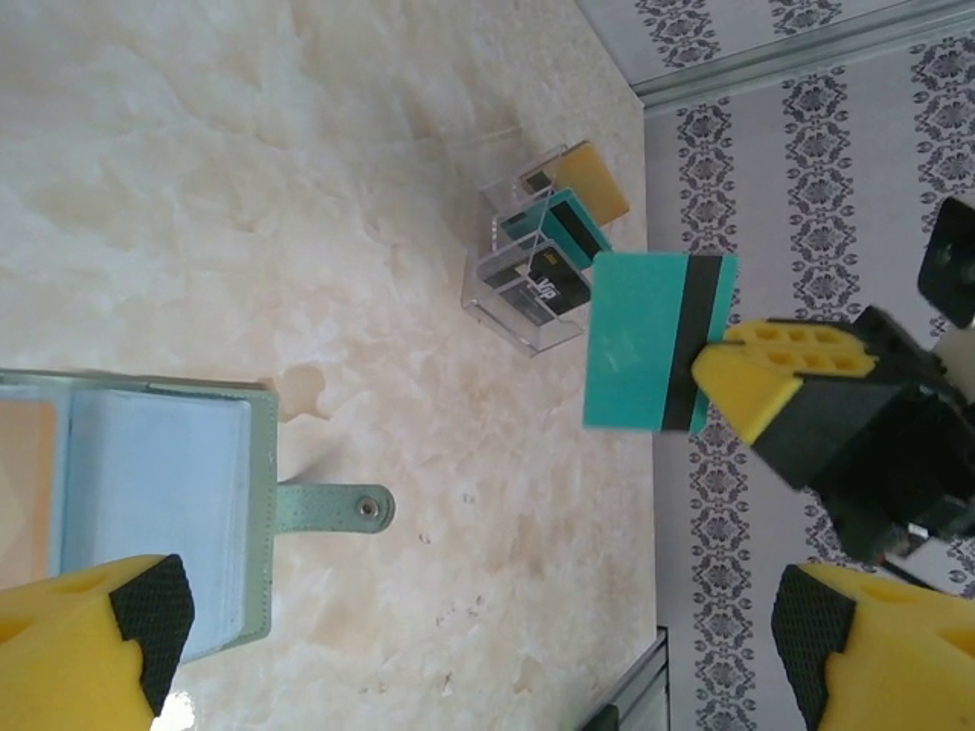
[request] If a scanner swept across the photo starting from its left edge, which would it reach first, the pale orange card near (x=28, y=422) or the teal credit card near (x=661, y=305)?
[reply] The pale orange card.
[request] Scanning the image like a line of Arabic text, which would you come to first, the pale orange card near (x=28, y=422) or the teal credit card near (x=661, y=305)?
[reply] The teal credit card.
